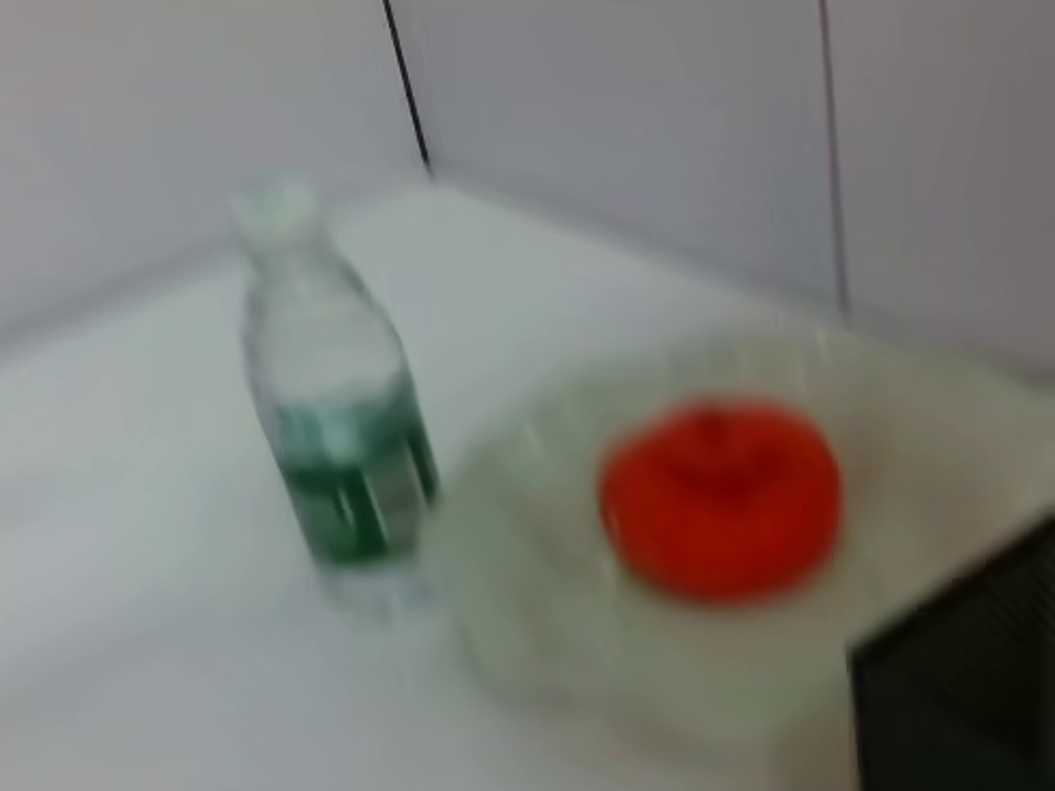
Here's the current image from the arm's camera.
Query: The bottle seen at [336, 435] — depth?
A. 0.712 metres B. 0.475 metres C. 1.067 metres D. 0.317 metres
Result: B. 0.475 metres
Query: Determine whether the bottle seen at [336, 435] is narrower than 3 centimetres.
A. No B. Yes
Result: A. No
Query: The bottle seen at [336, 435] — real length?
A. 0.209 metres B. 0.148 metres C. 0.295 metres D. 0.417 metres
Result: B. 0.148 metres
